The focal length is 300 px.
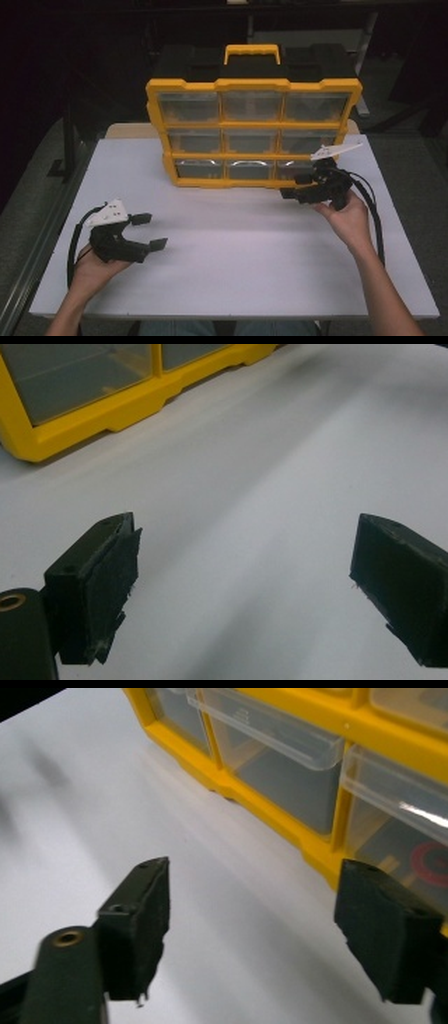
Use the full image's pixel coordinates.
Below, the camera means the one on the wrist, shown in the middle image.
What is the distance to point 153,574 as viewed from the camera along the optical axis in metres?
0.176

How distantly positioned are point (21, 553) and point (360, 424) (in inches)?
12.05

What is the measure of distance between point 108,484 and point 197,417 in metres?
0.110

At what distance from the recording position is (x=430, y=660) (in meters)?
0.073

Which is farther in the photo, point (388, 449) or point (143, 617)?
point (388, 449)

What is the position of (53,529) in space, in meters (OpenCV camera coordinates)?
(-0.107, 0.011, 0.187)

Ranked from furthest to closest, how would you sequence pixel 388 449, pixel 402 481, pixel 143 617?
pixel 388 449 > pixel 402 481 > pixel 143 617

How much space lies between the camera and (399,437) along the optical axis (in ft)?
0.975

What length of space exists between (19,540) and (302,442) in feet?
0.757

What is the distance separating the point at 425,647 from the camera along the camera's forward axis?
0.073 m

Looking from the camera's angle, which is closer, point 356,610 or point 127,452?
point 356,610

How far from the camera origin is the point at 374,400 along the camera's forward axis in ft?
1.111

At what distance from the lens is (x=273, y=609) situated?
0.170m

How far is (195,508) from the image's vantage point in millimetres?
211

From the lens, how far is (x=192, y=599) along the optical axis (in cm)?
16.8

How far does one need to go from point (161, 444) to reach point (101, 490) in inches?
2.61

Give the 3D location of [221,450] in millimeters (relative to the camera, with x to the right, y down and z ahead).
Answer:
(-2, -51, 254)

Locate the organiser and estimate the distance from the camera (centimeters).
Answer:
(64, 407), 21.7 centimeters
